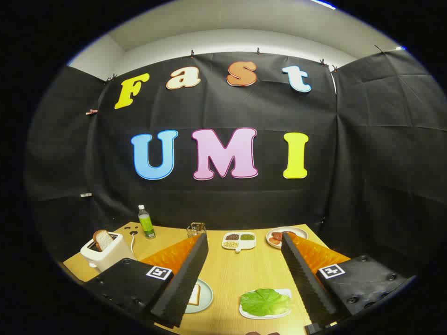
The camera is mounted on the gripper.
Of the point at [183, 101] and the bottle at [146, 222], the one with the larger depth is the point at [183, 101].
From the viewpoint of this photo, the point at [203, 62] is eighty-seven centimetres away.
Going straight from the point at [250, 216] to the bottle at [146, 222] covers sixty centimetres.
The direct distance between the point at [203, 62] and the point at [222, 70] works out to eighteen centimetres.
